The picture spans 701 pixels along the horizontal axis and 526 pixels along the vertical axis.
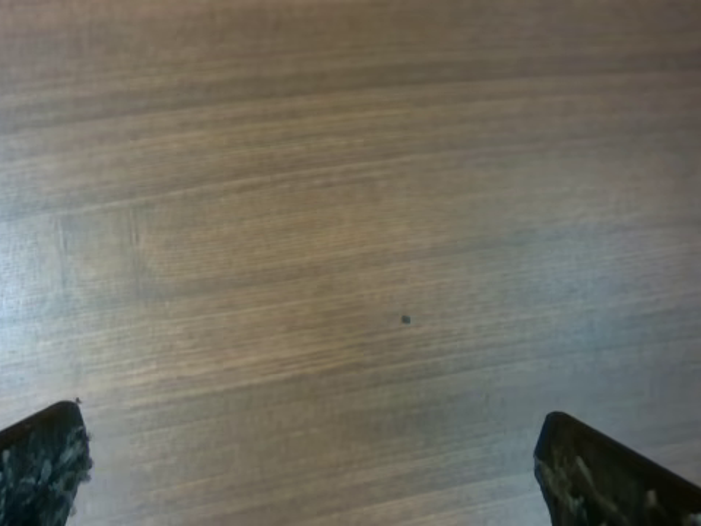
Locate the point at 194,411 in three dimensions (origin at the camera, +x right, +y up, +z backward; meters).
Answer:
(-0.083, -0.078, -0.245)

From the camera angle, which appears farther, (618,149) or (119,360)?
(618,149)

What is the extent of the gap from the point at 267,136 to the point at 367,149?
0.057 m

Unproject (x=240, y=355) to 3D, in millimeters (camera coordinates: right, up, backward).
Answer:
(-60, -50, -252)

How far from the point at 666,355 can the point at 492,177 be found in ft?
0.521

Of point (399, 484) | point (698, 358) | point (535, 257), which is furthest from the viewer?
point (698, 358)

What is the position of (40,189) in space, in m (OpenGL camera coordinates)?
(-0.161, 0.038, -0.233)

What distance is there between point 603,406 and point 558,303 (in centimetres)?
7.0

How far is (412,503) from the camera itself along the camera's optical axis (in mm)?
269

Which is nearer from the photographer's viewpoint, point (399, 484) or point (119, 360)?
point (119, 360)

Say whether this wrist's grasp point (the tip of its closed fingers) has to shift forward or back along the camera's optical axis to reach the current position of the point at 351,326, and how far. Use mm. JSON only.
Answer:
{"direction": "forward", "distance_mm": 171}

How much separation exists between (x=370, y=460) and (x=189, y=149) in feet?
0.650

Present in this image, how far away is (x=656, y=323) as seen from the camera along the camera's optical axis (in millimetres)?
308

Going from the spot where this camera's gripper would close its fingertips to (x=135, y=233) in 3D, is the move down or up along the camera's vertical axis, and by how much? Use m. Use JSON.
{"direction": "up", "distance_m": 0.050}

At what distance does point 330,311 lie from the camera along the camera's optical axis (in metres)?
0.263

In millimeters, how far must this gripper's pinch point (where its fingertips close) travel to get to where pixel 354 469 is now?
186

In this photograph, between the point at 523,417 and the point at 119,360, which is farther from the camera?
the point at 523,417

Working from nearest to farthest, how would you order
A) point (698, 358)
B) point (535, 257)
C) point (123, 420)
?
point (123, 420)
point (535, 257)
point (698, 358)

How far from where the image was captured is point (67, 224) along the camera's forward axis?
235 mm

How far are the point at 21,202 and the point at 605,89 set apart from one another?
1.139ft

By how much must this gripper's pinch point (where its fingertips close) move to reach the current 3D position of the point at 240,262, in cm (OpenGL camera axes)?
(-5.2, 3.4, -15.9)

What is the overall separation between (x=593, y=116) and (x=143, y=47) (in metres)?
0.271

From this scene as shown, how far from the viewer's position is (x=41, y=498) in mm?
78

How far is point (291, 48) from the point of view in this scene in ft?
0.870

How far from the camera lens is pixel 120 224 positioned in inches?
9.49

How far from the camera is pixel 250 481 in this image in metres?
0.250

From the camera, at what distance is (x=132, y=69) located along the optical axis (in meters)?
0.246
